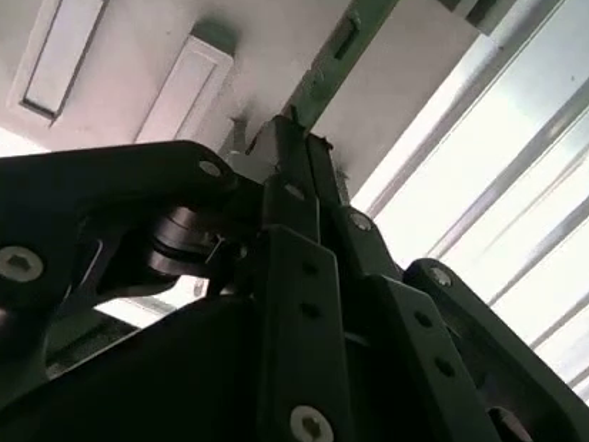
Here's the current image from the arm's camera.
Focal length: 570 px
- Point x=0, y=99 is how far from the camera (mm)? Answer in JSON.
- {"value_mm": 206}
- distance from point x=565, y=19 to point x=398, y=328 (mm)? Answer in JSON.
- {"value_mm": 169}
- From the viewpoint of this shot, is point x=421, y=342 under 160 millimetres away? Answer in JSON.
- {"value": true}
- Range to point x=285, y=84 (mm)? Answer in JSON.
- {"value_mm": 209}
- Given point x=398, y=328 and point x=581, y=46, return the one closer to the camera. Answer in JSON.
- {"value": "point x=398, y=328"}
